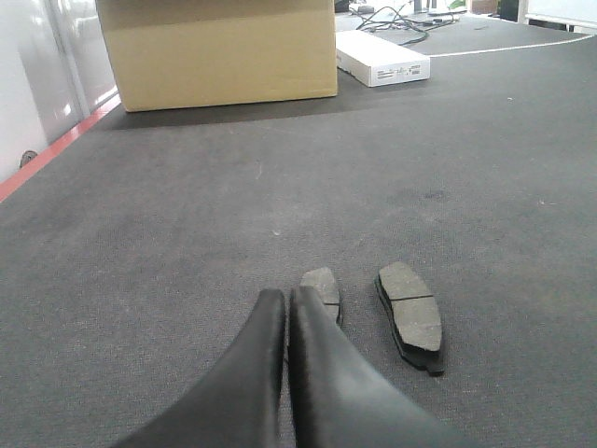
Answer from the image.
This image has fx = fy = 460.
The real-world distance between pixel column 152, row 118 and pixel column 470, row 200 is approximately 67.3 cm.
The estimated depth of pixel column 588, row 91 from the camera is 82.9 cm.
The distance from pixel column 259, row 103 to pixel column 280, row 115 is 11.8 cm.
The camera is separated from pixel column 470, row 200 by 50.5 cm.
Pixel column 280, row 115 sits 87.8 cm from the camera.
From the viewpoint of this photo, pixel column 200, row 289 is 40.2 cm away.
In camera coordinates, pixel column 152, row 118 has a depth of 94.8 cm.
